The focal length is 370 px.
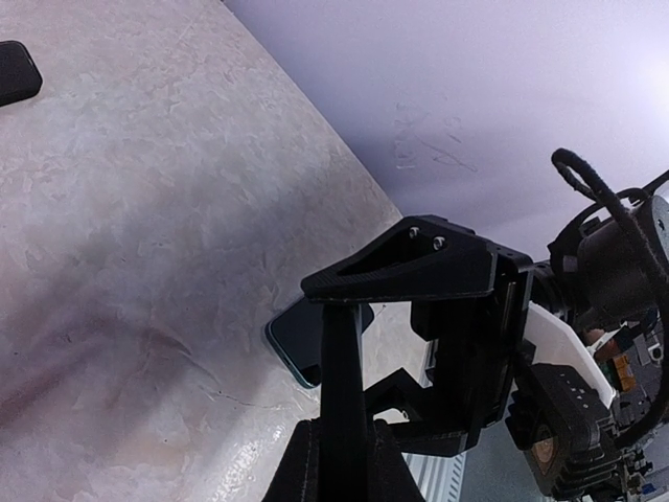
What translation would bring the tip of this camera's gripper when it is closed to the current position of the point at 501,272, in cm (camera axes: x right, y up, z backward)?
(7.6, 4.1, -6.8)

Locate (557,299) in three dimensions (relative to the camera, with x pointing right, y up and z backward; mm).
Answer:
(129, -28, -187)

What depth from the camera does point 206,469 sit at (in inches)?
8.18

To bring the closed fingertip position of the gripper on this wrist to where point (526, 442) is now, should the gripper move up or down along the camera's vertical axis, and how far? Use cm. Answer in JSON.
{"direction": "down", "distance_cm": 2.6}

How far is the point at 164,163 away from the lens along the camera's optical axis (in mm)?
309

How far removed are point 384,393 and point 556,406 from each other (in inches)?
4.50

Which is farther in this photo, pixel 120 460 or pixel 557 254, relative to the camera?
pixel 557 254

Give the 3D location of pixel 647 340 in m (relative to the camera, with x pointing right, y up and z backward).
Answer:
(0.736, -0.209, -0.637)

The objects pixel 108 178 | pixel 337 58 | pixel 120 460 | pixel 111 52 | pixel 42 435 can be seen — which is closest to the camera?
pixel 42 435

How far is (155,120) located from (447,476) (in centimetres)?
52.0

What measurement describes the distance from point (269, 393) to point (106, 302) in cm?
14.4

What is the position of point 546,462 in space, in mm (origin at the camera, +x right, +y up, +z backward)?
(78, -78, -105)

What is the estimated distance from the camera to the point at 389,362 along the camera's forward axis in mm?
419

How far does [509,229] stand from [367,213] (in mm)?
325

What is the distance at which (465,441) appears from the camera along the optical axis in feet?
0.563

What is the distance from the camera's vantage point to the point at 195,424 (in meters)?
0.220

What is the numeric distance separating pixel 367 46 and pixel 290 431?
0.626 metres

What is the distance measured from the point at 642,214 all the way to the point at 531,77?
519mm

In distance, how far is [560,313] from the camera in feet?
0.605

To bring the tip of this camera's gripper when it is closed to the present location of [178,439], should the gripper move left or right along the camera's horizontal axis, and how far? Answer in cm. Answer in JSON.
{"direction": "left", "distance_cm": 10.4}

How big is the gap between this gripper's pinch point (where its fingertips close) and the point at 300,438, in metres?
0.018

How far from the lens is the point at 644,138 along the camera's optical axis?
19.71 inches

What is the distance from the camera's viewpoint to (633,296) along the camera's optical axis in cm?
16.1

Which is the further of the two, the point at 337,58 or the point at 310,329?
the point at 337,58

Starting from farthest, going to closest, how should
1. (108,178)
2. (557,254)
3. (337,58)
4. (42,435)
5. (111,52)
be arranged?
(337,58)
(111,52)
(108,178)
(557,254)
(42,435)

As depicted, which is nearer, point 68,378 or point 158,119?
point 68,378

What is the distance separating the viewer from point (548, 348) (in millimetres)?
146
